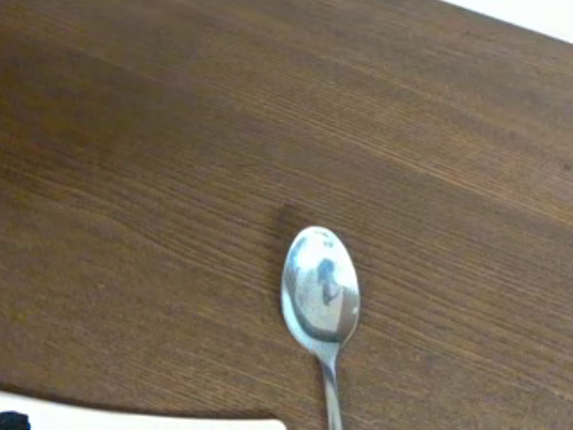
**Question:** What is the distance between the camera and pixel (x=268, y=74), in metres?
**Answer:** 0.385

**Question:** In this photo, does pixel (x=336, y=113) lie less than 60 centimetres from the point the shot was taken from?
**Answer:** Yes

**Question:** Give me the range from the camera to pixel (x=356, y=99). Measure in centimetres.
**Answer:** 37.6

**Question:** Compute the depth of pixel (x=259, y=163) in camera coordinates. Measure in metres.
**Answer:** 0.352

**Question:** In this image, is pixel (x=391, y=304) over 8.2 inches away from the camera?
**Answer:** Yes

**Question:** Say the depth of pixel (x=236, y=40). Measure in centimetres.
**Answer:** 39.9

